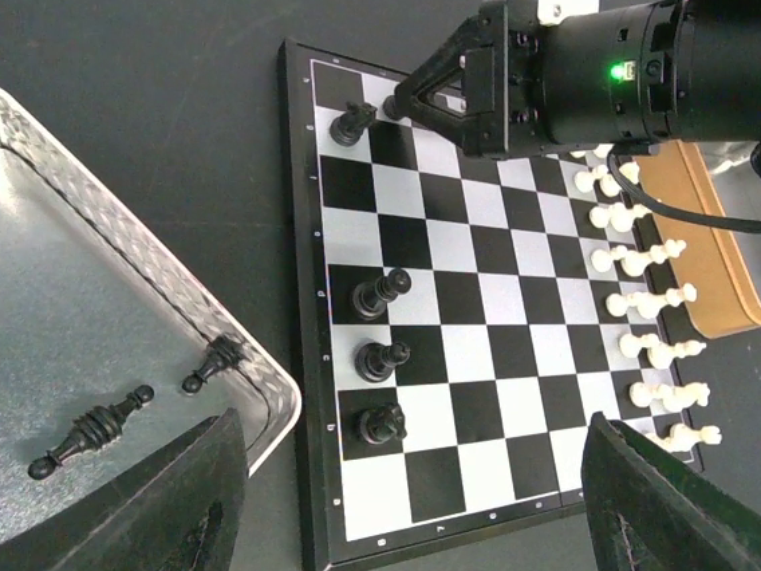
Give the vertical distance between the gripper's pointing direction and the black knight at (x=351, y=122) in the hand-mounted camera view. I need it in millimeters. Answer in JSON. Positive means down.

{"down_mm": -18}

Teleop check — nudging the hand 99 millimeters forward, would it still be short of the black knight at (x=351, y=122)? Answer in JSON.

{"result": true}

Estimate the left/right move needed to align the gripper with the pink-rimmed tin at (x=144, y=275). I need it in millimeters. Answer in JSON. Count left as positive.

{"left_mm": 121}

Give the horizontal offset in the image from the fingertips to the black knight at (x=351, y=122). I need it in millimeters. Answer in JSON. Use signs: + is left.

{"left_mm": 37}

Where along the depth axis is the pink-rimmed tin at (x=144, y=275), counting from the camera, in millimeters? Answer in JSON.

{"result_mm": 229}

